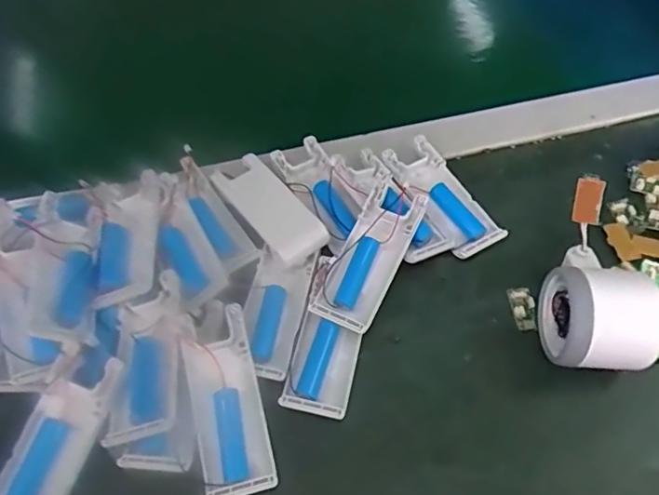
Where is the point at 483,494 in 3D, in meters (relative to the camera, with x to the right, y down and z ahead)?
(0.084, 0.135, 0.301)

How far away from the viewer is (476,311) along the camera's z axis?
0.36 m

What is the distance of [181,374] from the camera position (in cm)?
31.4

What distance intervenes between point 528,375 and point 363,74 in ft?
1.90

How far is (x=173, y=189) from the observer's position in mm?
378

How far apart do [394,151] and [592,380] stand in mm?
208

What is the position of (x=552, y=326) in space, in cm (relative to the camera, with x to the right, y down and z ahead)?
(13.8, 4.9, 34.2)

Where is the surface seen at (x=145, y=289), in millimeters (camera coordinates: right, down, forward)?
(-117, 27, 349)

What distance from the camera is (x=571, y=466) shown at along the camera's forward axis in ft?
1.02

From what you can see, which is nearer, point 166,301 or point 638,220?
point 166,301

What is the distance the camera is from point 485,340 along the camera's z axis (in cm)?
35.1

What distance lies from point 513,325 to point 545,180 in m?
0.13

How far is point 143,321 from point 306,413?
116 millimetres

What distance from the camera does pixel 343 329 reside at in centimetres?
34.6

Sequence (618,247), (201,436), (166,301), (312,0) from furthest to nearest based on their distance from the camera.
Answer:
(312,0), (618,247), (166,301), (201,436)

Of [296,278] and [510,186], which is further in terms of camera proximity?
[510,186]

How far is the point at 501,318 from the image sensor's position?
360 mm

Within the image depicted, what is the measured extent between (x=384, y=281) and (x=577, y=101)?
0.800 feet

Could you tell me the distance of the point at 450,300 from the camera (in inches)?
14.56

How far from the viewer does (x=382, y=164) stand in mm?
413

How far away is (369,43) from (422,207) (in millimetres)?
493

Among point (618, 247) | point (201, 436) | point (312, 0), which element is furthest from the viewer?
point (312, 0)
